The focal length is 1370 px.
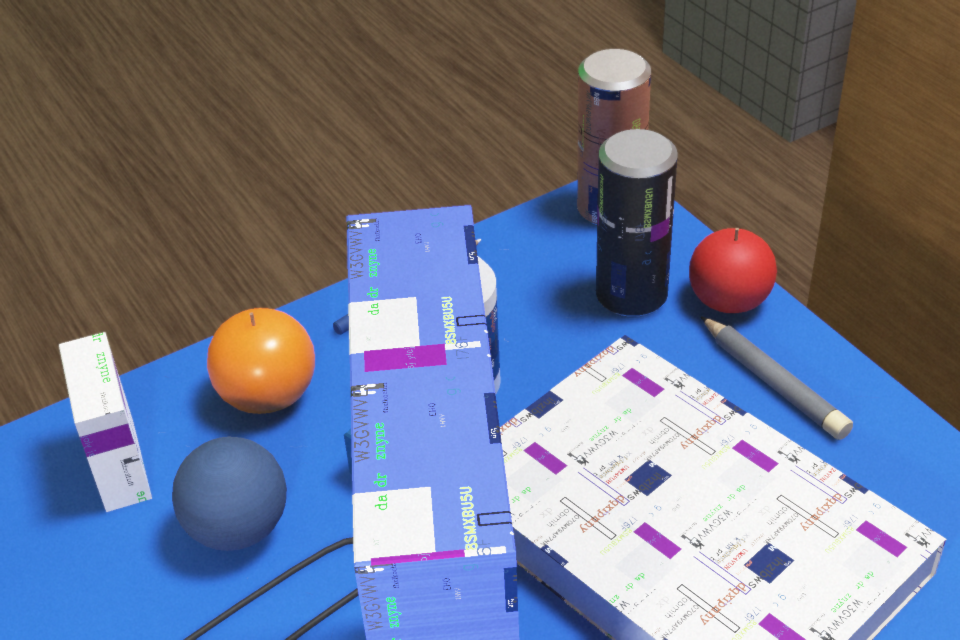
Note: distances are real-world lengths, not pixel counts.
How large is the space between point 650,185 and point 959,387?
1.735ft

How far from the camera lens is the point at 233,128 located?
8.240 ft

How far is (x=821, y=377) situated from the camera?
94.7 cm

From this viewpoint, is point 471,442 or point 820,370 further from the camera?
point 820,370

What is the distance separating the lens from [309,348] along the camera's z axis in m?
0.925

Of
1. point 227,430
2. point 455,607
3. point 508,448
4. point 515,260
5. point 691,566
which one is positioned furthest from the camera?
point 515,260

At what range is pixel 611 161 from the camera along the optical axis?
0.916m

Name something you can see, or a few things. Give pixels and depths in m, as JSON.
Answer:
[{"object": "marker", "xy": [780, 380], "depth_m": 0.928}, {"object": "book", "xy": [698, 515], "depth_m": 0.820}]

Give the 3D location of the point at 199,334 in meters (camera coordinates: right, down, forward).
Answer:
(-0.431, 0.022, 2.109)

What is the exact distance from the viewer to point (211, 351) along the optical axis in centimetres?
91.6

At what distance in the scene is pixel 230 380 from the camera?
0.904 m

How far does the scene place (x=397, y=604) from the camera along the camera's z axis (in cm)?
49.2

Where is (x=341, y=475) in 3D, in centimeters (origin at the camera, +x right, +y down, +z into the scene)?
(-9.1, 10.2, 90.0)

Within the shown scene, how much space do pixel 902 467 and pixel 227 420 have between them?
17.71 inches

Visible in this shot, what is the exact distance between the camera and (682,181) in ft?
7.676

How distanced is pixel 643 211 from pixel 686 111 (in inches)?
63.55

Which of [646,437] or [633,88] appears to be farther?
[633,88]

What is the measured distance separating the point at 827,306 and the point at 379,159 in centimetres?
116.8
